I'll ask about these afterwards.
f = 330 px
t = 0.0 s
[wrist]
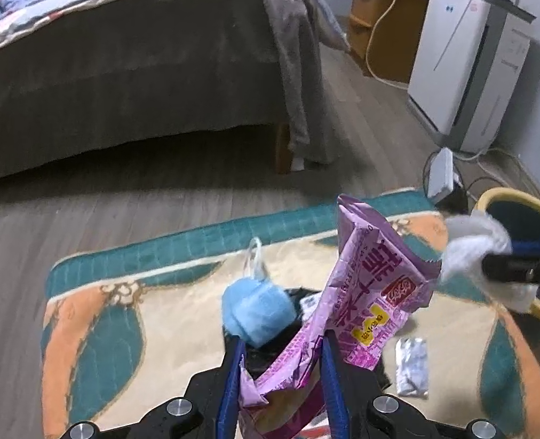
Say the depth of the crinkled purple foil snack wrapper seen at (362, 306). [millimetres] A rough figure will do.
130 mm.

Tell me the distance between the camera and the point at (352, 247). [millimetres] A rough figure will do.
Its depth is about 121 mm.

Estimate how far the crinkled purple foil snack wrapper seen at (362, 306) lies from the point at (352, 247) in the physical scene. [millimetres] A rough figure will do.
Best guess: 28 mm.

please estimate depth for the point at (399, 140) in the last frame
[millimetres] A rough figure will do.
1038 mm, roughly.

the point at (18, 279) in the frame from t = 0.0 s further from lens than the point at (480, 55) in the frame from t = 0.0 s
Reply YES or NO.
NO.

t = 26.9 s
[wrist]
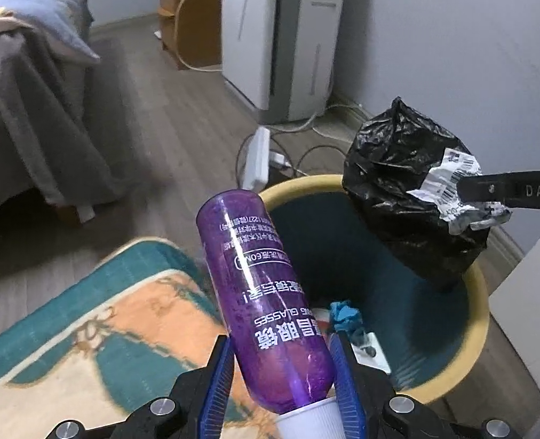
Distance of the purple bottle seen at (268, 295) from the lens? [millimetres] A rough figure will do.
Maybe 109 mm.

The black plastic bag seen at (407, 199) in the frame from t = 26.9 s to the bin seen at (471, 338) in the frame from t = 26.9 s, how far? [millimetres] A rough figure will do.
137 mm

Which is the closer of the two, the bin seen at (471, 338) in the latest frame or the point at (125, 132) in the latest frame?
Looks like the bin seen at (471, 338) in the latest frame.

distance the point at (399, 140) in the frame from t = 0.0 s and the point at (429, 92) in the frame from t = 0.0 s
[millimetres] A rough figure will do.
approx 270 mm

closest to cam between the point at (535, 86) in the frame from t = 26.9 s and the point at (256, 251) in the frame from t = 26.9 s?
Pretty sure it's the point at (256, 251) in the frame from t = 26.9 s.

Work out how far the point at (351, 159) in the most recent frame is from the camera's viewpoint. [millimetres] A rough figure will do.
The point at (351, 159) in the most recent frame sits about 255 mm away.

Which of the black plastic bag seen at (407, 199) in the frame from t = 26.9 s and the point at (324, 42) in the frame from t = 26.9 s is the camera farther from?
The point at (324, 42) in the frame from t = 26.9 s is the more distant one.

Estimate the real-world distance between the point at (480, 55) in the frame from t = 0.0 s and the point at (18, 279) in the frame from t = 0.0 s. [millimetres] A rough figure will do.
Roughly 1402 mm in a straight line.

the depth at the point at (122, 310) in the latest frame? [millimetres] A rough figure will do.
About 259 mm.

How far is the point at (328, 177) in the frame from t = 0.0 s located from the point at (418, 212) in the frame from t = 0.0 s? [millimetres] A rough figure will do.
About 457 mm apart.

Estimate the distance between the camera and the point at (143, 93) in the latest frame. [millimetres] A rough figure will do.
1163 mm.

